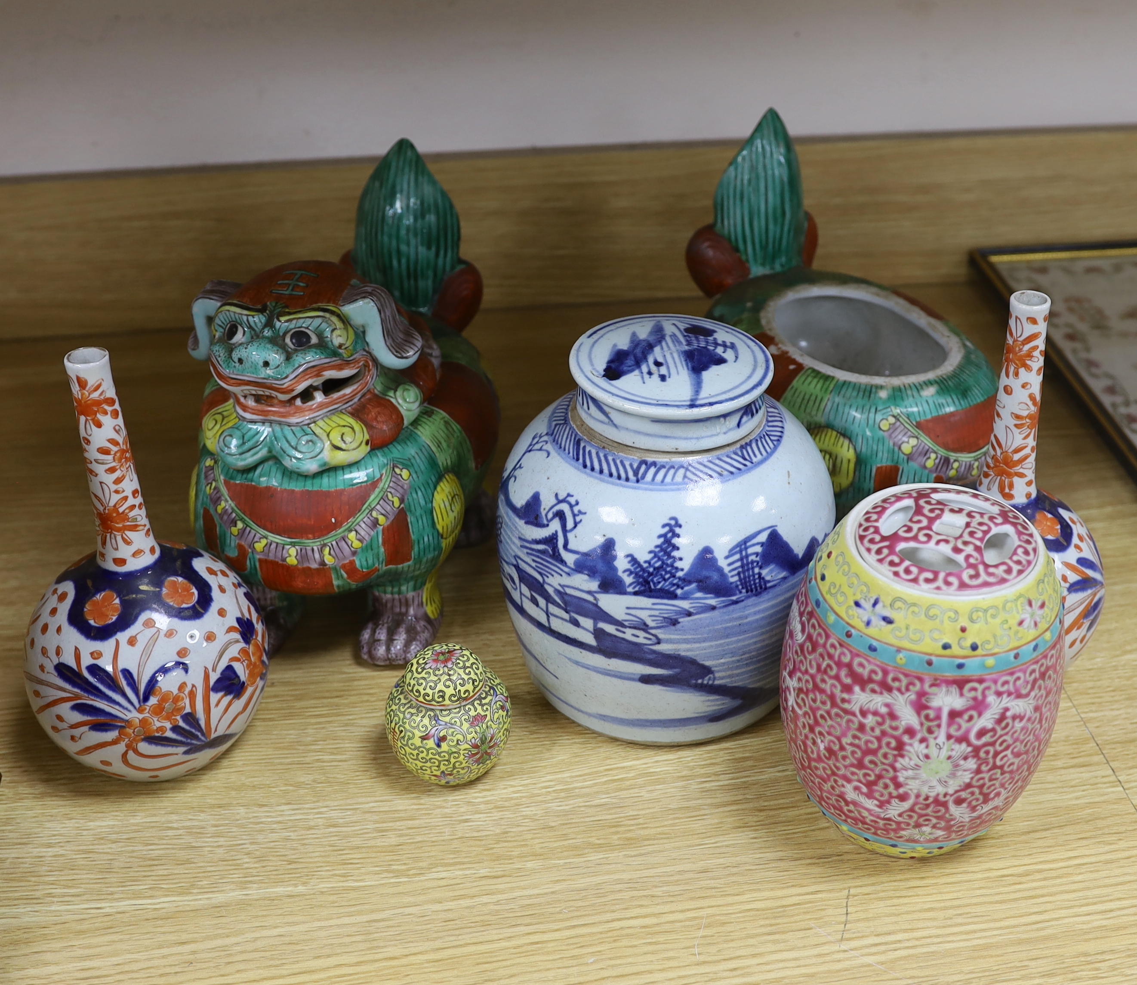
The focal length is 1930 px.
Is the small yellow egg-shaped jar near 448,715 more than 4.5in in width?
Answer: no
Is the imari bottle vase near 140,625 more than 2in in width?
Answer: yes
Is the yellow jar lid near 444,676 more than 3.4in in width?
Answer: no
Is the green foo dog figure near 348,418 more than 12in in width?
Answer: no
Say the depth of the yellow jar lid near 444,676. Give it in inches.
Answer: 34.8in, roughly.
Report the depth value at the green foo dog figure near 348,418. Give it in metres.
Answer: 0.904m.
